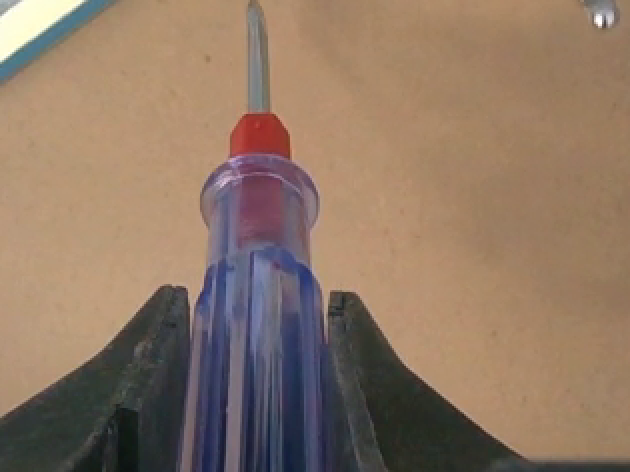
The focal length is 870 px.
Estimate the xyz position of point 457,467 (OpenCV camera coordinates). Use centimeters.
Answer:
(1.2, 2.0, 7.7)

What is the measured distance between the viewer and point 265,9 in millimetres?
282

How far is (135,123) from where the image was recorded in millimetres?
294

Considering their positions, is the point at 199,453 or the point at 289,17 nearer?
the point at 199,453

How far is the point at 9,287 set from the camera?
30.6 cm

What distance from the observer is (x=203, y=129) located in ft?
0.938

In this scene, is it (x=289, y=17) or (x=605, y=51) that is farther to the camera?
(x=289, y=17)

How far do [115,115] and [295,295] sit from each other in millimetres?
175

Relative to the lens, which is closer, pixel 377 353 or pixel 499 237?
pixel 377 353

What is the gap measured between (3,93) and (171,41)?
0.226 ft

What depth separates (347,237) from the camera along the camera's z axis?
27.1 cm

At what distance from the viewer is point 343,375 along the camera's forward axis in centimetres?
10.2

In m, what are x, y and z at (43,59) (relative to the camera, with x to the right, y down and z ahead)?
(-0.098, -0.063, 0.306)

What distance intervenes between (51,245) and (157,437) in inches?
8.43

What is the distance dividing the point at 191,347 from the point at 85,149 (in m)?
0.186

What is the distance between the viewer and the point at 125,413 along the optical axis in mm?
89

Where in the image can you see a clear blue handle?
(257, 387)

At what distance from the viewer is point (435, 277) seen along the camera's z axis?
26.3cm
